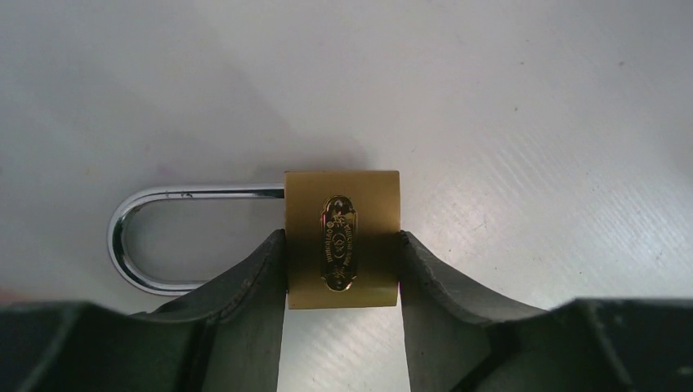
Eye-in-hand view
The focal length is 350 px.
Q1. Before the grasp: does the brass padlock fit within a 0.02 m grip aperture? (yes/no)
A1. no

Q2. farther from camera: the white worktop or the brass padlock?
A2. the white worktop

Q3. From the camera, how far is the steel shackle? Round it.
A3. ~0.14 m

